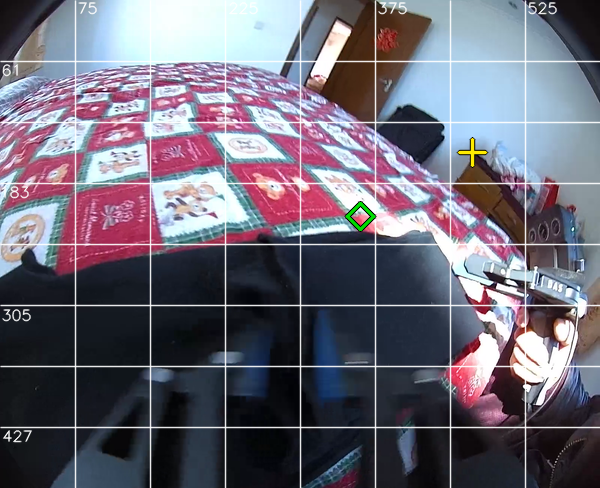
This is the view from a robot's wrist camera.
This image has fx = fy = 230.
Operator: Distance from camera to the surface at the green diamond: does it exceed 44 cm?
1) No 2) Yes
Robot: 1
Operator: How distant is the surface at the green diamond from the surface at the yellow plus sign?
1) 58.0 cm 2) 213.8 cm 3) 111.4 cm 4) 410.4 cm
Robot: 2
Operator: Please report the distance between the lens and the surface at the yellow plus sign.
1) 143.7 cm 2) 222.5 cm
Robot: 1
